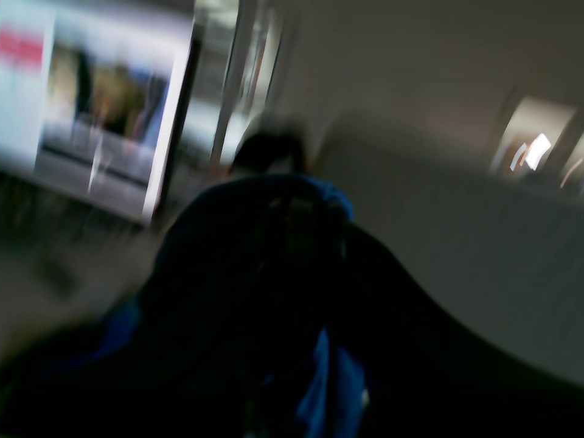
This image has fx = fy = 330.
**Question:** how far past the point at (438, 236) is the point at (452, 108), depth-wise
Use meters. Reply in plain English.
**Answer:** Just about 1.31 meters.

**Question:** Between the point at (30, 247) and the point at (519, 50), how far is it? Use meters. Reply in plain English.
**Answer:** My estimate is 2.22 meters.

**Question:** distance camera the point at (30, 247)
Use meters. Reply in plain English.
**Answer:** I'd say 0.67 meters.

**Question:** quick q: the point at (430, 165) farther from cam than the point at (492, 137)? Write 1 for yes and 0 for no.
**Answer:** 0

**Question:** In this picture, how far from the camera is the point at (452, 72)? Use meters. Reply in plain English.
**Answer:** The camera is 1.76 meters from the point at (452, 72).

